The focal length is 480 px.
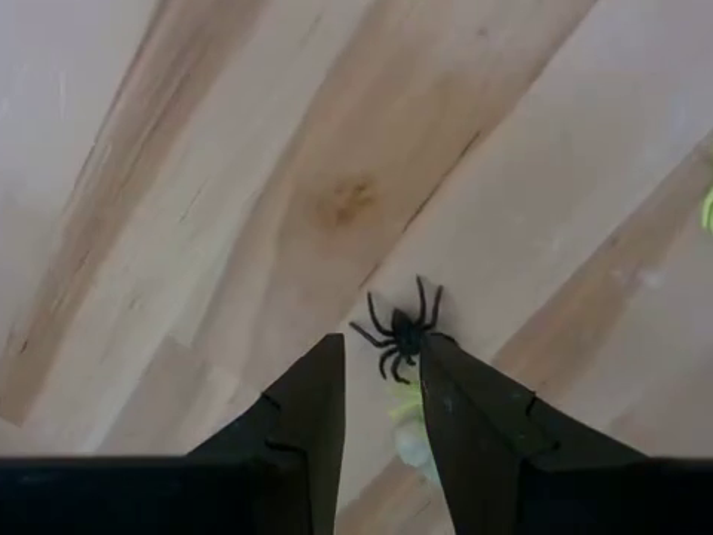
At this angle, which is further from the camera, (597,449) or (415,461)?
(415,461)

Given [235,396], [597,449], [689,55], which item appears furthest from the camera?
[235,396]

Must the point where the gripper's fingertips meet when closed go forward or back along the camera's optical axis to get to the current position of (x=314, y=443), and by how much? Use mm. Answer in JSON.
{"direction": "back", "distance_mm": 49}

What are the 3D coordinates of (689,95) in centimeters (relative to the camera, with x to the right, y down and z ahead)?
(8.1, -4.2, 11.9)

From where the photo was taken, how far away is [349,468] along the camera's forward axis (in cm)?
16.9

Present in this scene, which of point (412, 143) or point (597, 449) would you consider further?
point (412, 143)

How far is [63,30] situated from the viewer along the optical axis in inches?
4.67

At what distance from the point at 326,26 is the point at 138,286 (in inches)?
3.63

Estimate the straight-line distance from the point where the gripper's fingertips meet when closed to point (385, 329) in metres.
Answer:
0.037

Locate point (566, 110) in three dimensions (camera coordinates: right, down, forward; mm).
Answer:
(52, -39, 122)

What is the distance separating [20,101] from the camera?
0.126 metres

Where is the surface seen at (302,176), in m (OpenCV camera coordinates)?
(-0.015, -0.025, 0.130)

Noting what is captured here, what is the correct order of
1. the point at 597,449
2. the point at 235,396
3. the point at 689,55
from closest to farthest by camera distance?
the point at 597,449
the point at 689,55
the point at 235,396

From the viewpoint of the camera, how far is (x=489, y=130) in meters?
0.124

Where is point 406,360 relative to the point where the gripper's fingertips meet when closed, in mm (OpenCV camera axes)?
(9, 9, 40)

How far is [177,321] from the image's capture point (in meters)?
0.149

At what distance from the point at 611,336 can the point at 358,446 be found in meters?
0.088

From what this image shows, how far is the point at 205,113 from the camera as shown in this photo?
12.5 centimetres

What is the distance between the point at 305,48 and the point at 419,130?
35mm

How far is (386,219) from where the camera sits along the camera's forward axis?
0.134 m

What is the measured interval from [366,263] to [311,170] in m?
0.031

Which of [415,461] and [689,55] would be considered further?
[415,461]

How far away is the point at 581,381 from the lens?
151 mm

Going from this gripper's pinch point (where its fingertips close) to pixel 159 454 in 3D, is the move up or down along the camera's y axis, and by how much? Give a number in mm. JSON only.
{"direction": "down", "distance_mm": 48}

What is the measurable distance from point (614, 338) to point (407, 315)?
0.062m

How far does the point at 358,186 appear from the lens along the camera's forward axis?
0.131m

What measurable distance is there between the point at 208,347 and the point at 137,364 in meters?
0.026
